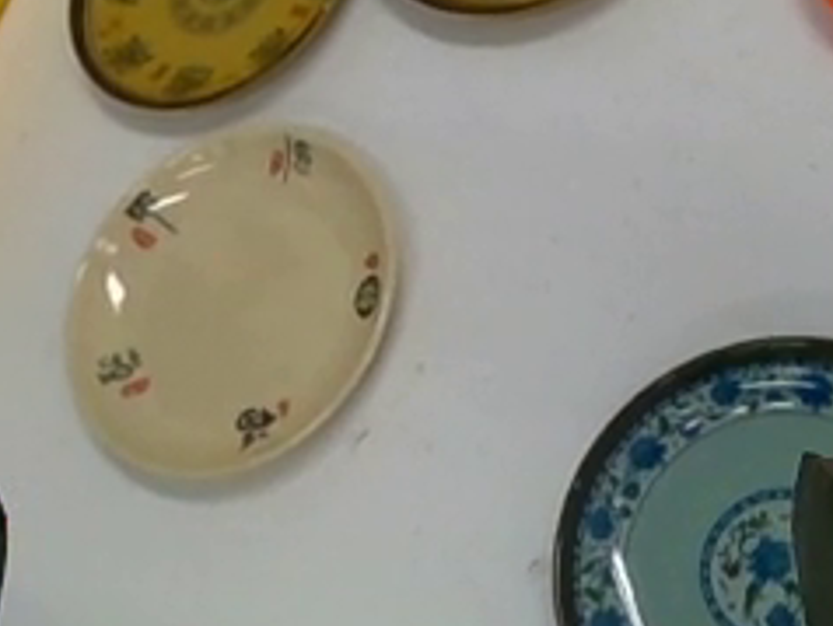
Is a gripper opening of 7 centimeters too small to fit around the cream plate located at <232, 292>?

Yes.

Does the cream plate located at <232, 292> need to be pushed right or left to be horizontally centred in the photo?

Right.

